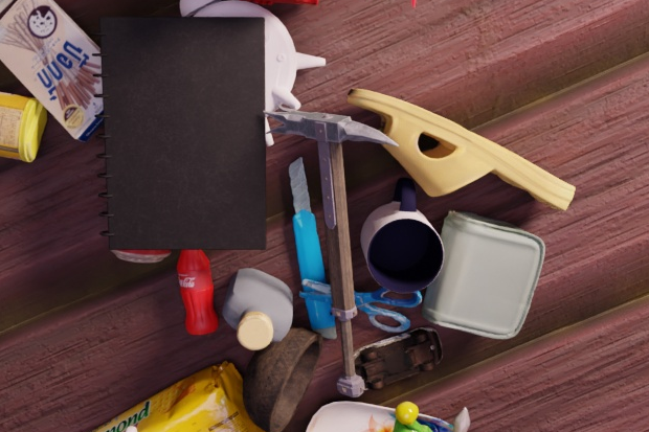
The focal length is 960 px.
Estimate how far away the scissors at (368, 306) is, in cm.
104.3
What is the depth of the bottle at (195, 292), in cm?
105.2
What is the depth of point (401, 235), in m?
0.974
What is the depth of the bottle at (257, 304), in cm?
99.6
